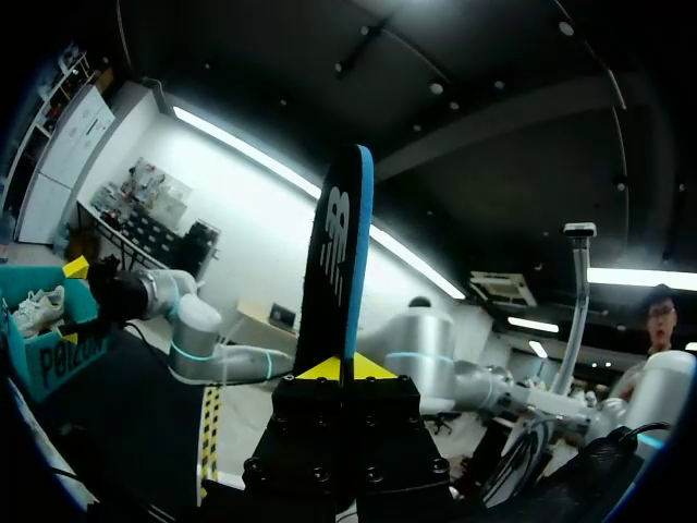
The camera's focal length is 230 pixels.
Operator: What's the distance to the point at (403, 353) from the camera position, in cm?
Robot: Somewhere near 34.1 centimetres.
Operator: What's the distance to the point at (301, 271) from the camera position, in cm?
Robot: Somewhere near 311.9 centimetres.
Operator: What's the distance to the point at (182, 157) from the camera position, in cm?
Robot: Somewhere near 235.3 centimetres.
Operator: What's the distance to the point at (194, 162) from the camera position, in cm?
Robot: Somewhere near 244.2 centimetres.
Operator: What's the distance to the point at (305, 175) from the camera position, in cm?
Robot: Somewhere near 271.7 centimetres.
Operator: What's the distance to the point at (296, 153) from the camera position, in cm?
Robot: Somewhere near 283.5 centimetres.
